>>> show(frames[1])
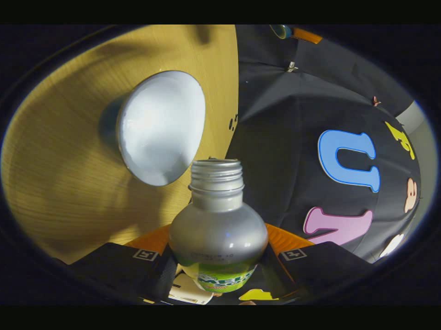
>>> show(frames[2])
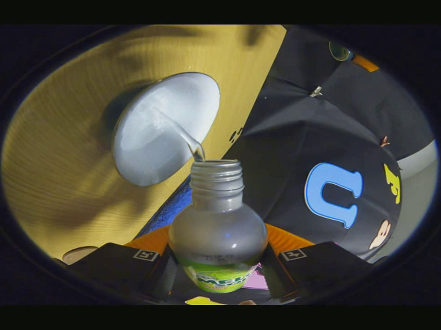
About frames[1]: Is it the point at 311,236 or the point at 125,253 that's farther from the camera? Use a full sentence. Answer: Ranking the point at 311,236 and the point at 125,253 by depth, the farther comes out as the point at 311,236.
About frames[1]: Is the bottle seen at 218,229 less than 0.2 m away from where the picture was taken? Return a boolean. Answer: true
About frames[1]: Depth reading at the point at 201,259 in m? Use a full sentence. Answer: Looking through the camera, the point at 201,259 is about 0.074 m away.
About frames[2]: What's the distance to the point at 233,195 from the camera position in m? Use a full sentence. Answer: The point at 233,195 is at a depth of 0.087 m.
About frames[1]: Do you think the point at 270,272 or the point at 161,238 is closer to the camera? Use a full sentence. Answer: Between the point at 270,272 and the point at 161,238, the one that comes first in depth is the point at 270,272.
